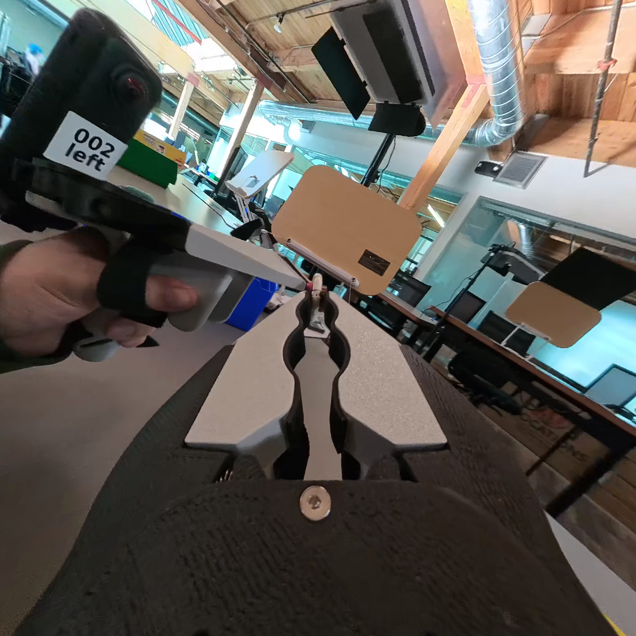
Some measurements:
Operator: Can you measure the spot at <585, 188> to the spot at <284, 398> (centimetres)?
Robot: 444 centimetres
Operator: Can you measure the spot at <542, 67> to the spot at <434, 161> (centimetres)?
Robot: 104 centimetres
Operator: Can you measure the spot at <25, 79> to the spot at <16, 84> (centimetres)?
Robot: 14 centimetres
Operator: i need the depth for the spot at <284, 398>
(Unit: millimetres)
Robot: 76 millimetres
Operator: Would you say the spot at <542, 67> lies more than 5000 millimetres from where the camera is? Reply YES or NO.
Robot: NO
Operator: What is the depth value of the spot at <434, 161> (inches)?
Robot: 110 inches
